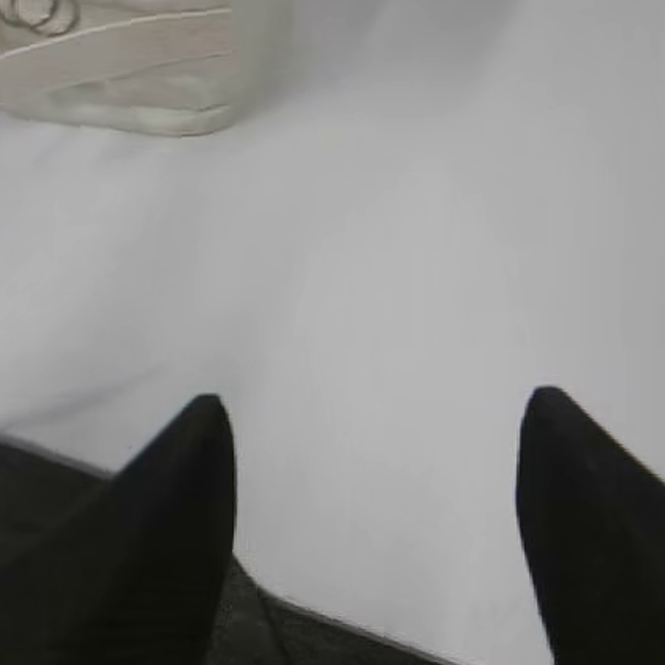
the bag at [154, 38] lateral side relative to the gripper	Left
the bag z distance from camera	387 mm
